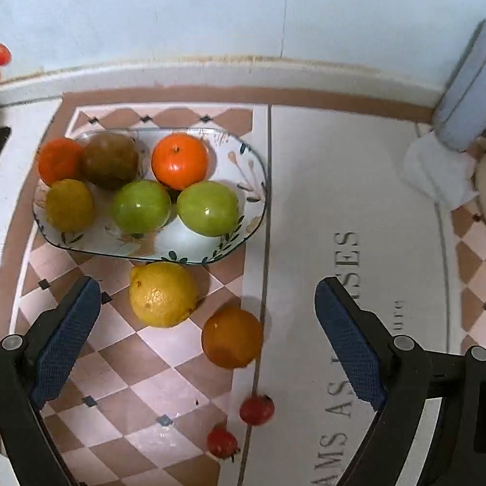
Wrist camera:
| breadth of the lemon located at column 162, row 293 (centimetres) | 6 |
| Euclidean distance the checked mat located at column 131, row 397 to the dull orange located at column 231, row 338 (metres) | 0.13 |
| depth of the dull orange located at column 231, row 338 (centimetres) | 23 |
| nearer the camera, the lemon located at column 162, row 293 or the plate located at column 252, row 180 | lemon |
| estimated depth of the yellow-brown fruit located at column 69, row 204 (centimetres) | 29 |
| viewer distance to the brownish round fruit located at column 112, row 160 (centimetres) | 30 |
